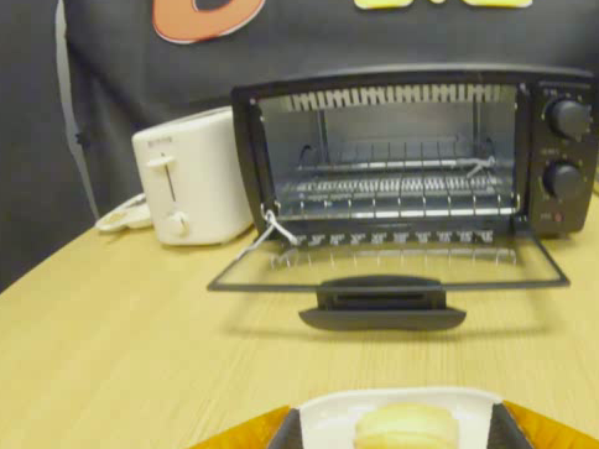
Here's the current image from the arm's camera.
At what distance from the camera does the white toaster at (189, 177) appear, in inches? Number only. 17
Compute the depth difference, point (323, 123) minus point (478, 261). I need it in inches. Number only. 8
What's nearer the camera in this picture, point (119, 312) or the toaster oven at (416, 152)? point (119, 312)
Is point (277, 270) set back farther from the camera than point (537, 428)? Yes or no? Yes
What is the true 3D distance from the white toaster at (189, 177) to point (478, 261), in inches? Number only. 12
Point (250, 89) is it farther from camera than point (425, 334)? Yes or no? Yes
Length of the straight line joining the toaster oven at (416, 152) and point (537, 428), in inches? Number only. 19
